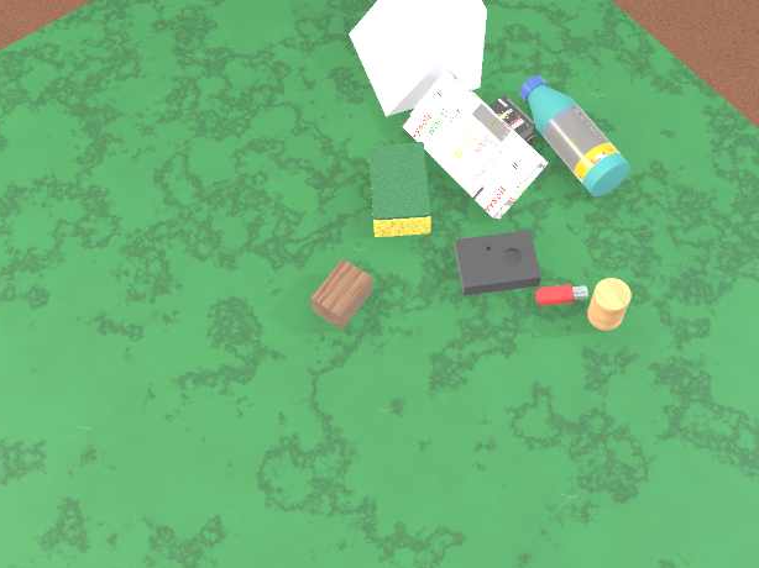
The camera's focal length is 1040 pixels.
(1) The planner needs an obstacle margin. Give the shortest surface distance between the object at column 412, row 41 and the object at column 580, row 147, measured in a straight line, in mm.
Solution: 49 millimetres
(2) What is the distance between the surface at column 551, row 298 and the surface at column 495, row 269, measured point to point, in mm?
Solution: 64 millimetres
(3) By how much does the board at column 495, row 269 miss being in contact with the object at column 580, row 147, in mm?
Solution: 79 millimetres
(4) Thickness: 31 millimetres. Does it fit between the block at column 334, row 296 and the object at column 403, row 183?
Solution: Yes
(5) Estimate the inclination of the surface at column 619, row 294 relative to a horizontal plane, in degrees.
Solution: 0 degrees
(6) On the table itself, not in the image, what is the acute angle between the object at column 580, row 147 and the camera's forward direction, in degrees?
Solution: 28 degrees
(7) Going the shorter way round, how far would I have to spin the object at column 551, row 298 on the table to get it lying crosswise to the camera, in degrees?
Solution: 6 degrees
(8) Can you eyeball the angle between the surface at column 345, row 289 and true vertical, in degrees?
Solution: 90 degrees
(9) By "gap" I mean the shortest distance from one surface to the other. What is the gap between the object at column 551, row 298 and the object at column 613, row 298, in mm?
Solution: 6 millimetres
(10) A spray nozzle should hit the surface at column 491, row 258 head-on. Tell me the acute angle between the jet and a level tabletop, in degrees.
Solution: 90 degrees
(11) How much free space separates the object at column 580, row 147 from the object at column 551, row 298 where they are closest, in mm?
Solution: 107 millimetres
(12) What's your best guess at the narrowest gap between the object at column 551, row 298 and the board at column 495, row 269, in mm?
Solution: 8 millimetres
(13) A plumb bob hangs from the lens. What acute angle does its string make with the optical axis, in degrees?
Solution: 28 degrees
